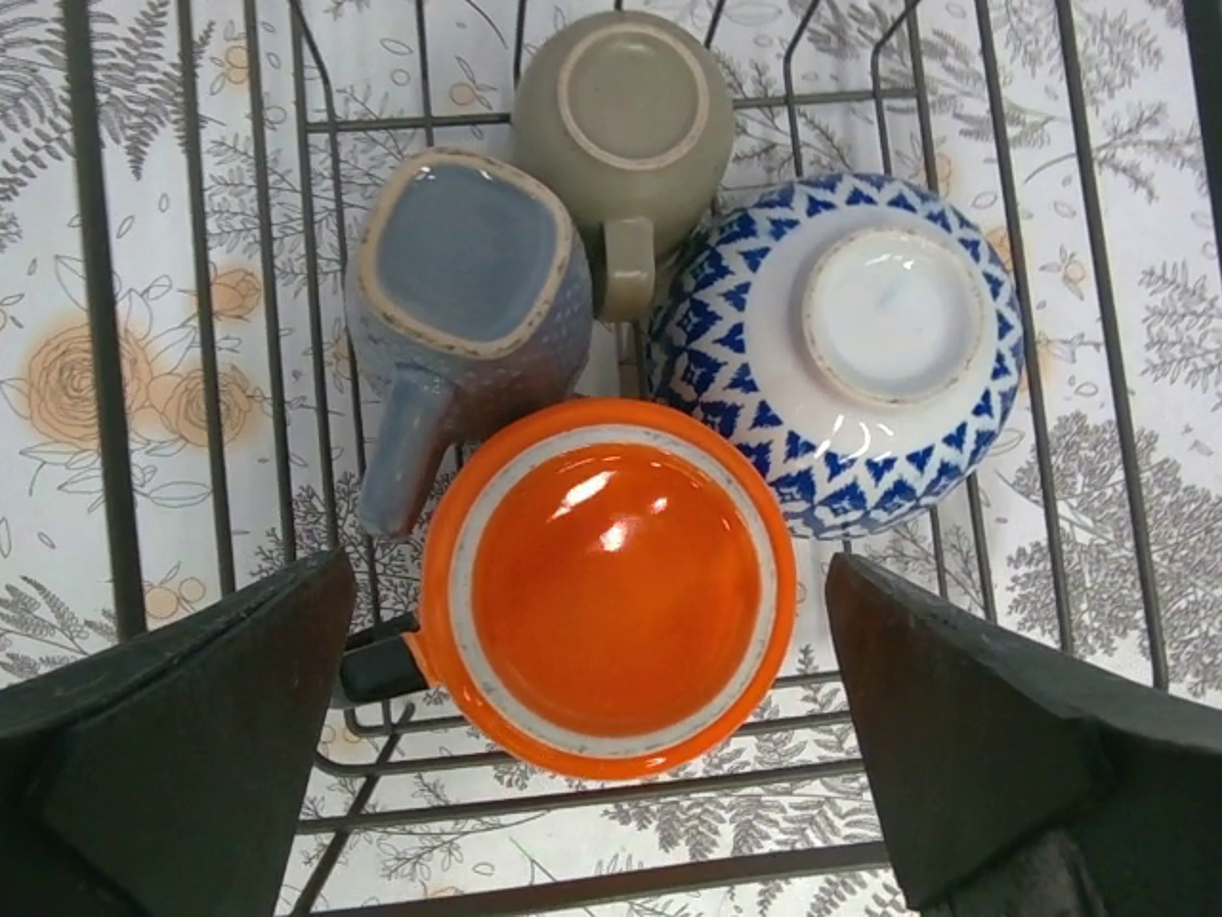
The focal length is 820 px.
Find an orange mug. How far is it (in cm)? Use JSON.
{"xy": [598, 635], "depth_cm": 17.4}
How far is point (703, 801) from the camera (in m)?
0.280
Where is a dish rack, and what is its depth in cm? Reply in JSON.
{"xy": [896, 94], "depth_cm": 30.1}
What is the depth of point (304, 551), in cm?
27.6
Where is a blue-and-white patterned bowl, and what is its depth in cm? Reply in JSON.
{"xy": [835, 348], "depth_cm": 21.0}
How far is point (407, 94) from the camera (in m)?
0.288
